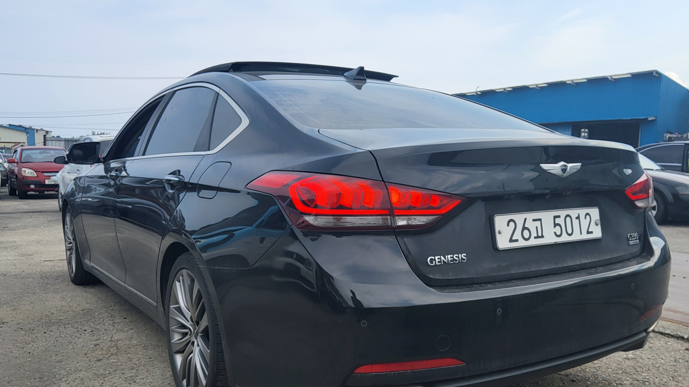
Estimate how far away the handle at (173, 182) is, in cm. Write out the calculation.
Opposite edges: (163, 182), (185, 182)
Actual size ≈ 8.6 cm
Size in pixels = 185 - 163 = 22 px
Focal length ≈ 590 px
Depth = focal length · actual size / size in pixels = 590 · 8.6 / 22 = 230.6 cm
